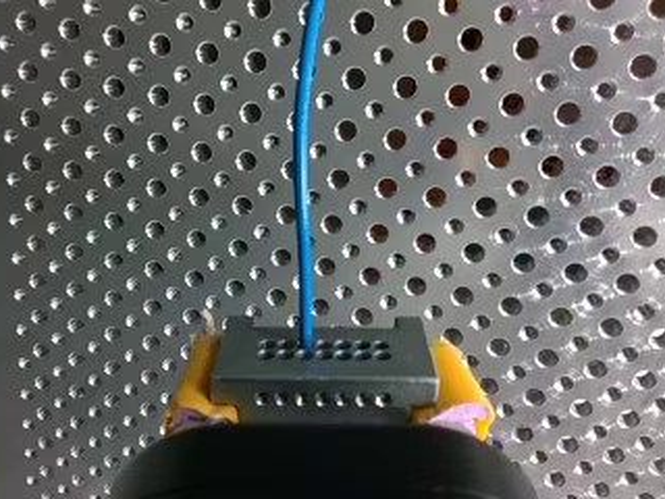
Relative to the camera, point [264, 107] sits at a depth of 25 cm.
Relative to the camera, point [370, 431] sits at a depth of 8 cm.
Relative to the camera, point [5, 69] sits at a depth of 27 cm.
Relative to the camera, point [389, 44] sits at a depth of 24 cm.
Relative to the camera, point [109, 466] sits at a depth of 34 cm.
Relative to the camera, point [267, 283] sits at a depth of 28 cm.
